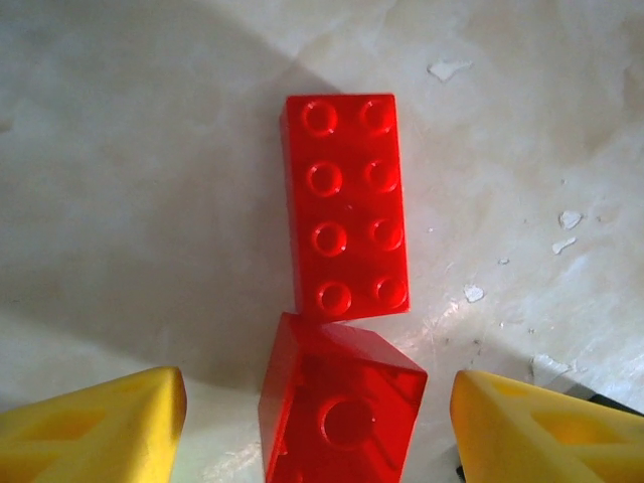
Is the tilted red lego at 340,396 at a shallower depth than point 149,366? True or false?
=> True
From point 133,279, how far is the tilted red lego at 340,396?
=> ~2.8 inches
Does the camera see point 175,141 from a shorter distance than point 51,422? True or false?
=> False
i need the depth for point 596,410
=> ~2.8 inches
